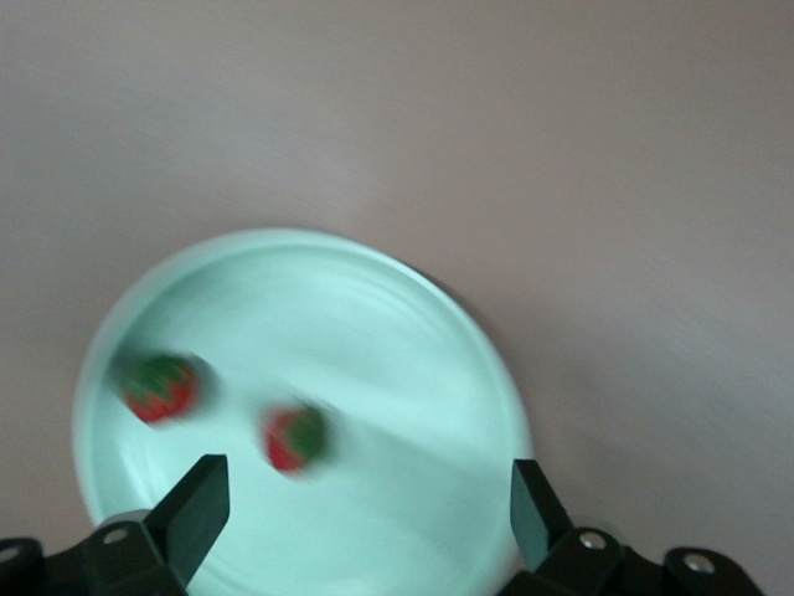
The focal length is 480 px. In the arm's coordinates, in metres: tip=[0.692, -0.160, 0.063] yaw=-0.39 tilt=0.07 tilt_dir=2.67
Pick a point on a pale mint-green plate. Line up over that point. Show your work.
Pale mint-green plate: pixel (293, 313)
Where the gripper would land: (387, 426)
Gap right in the picture ~ -0.042 m
Gap up in the picture ~ 0.054 m
Picture right, in the arm's axes = (cos(yaw), sin(yaw)) = (cos(-0.39), sin(-0.39)) = (0.925, -0.380)
Picture up, in the arm's axes = (-sin(yaw), cos(yaw)) = (0.380, 0.925)
Move = gap right * picture right + gap up * picture up = -0.042 * (0.925, -0.380) + 0.054 * (0.380, 0.925) = (-0.018, 0.066) m
Target = tip + move = (0.692, -0.160) + (-0.018, 0.066) = (0.674, -0.094) m
Length of the move = sqrt((-0.018)**2 + 0.066**2) = 0.068 m
Lined up already (within 0.02 m)? 0.068 >= 0.02, so no
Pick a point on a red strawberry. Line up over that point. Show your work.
Red strawberry: pixel (161, 388)
Where the gripper would land: (387, 426)
Gap right in the picture ~ -0.098 m
Gap up in the picture ~ 0.023 m
Picture right, in the arm's axes = (cos(yaw), sin(yaw)) = (cos(-0.39), sin(-0.39)) = (0.925, -0.380)
Picture up, in the arm's axes = (-sin(yaw), cos(yaw)) = (0.380, 0.925)
Move = gap right * picture right + gap up * picture up = -0.098 * (0.925, -0.380) + 0.023 * (0.380, 0.925) = (-0.082, 0.059) m
Target = tip + move = (0.692, -0.160) + (-0.082, 0.059) = (0.610, -0.101) m
Length of the move = sqrt((-0.082)**2 + 0.059**2) = 0.101 m
Lined up already (within 0.02 m)? 0.101 >= 0.02, so no
